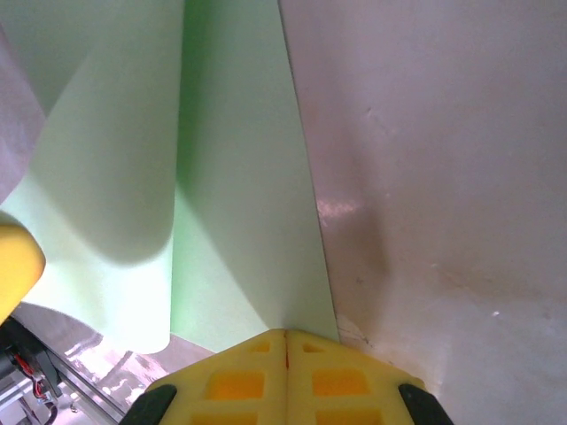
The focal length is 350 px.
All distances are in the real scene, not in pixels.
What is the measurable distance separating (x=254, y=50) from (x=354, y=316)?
2.23 inches

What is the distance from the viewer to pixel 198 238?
0.097 metres

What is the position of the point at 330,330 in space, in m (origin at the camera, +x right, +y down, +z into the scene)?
(0.011, 0.027, 0.081)

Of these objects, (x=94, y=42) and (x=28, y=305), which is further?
(x=28, y=305)

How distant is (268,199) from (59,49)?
80 mm

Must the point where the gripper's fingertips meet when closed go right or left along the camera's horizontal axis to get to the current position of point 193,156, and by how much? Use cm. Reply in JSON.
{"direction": "left", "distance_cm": 2.2}

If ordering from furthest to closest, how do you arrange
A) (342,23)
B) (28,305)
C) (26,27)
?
1. (28,305)
2. (26,27)
3. (342,23)

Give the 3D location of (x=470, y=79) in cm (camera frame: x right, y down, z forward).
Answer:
(2.4, -1.8, 4.5)

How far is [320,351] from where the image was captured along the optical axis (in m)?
0.078

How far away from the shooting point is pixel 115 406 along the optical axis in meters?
0.260

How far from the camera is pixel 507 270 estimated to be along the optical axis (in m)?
0.052

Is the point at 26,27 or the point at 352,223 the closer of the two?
the point at 352,223

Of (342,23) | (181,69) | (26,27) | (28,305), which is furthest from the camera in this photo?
(28,305)

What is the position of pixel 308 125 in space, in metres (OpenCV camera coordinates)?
(0.004, -0.016, 0.062)

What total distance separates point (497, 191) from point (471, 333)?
0.027 metres

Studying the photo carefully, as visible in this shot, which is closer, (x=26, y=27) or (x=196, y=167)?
(x=196, y=167)

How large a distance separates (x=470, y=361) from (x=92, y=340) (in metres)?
0.219

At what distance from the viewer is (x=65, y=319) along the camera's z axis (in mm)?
232

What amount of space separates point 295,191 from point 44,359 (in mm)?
386

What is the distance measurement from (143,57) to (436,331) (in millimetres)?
78

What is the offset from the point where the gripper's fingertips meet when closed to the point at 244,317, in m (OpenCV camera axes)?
(-0.012, -0.006, 0.006)

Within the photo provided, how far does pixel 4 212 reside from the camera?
85 mm

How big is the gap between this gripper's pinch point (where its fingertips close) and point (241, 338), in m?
0.018

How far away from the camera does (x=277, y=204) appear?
74mm

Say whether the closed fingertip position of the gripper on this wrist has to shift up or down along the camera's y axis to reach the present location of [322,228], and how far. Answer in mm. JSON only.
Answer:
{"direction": "up", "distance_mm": 33}

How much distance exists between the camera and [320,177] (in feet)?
0.214

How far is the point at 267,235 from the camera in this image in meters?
0.080
